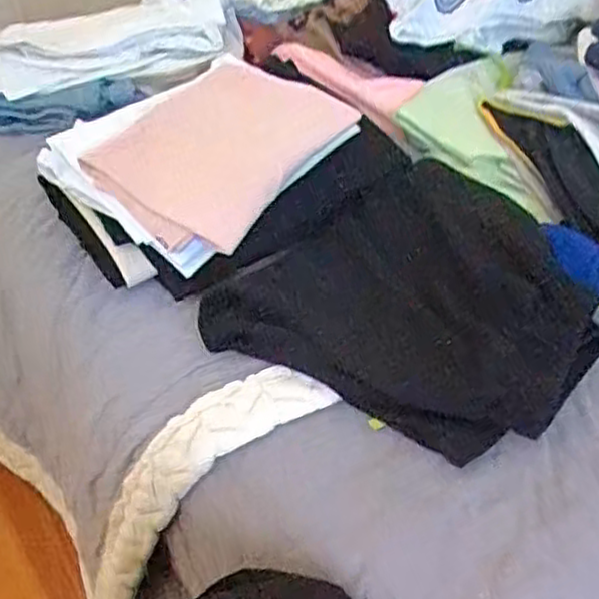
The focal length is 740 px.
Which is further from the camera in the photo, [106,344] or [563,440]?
[106,344]

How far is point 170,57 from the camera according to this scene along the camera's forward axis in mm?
763

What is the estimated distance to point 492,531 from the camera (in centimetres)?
42.1

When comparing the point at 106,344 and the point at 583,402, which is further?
the point at 106,344

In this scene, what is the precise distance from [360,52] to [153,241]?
35.5 centimetres

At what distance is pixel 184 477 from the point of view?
0.48 metres

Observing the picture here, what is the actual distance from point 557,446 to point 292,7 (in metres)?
0.65

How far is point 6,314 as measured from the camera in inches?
24.91

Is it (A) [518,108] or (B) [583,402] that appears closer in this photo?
(B) [583,402]

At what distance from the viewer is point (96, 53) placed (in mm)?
762

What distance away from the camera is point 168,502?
1.648ft

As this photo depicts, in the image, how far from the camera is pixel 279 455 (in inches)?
18.62

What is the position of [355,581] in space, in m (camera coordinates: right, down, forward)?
(0.031, 0.159, 0.413)

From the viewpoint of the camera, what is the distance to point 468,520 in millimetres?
426

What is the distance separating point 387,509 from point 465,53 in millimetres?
540

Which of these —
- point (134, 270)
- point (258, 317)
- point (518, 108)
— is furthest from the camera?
point (518, 108)

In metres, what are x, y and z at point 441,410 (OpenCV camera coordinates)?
(0.092, 0.072, 0.477)

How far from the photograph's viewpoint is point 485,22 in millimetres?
775

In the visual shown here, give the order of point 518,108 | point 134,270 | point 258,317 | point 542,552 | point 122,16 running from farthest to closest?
1. point 122,16
2. point 518,108
3. point 134,270
4. point 258,317
5. point 542,552

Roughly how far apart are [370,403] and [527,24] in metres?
0.52

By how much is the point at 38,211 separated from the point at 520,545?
0.49 meters

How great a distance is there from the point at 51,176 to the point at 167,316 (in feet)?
0.54

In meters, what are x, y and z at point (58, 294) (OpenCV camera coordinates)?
(-0.192, -0.004, 0.588)
